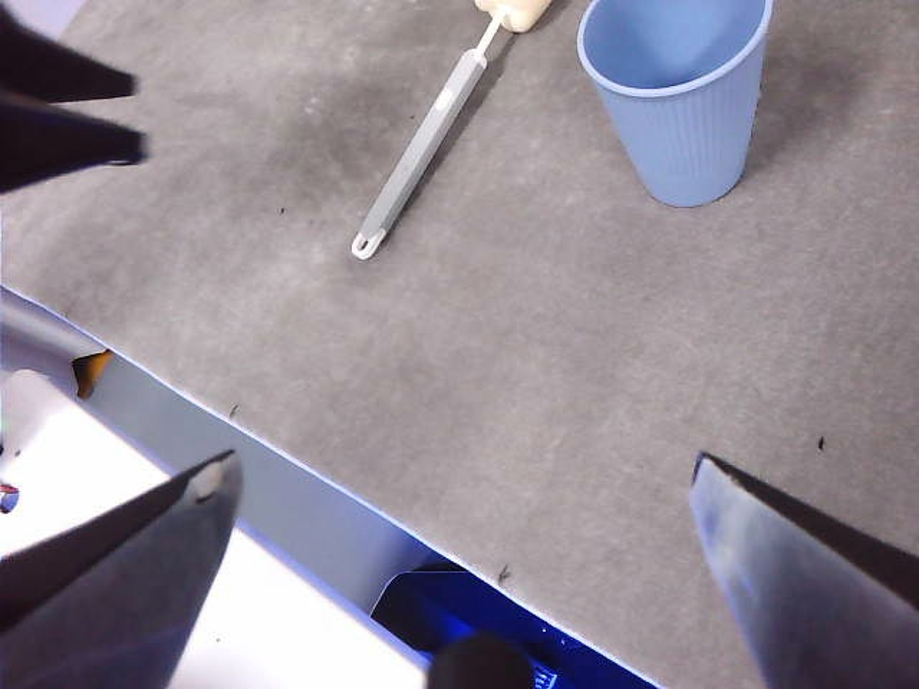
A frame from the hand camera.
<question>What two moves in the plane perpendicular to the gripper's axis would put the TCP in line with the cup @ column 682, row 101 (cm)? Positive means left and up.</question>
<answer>-9, 7</answer>
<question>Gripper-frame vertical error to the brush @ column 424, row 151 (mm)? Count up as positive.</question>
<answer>34</answer>
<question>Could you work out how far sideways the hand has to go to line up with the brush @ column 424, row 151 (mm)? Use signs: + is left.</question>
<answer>31</answer>
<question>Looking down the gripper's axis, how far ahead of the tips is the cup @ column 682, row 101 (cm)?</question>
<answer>18</answer>
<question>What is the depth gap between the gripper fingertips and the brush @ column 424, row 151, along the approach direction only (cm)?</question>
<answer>35</answer>
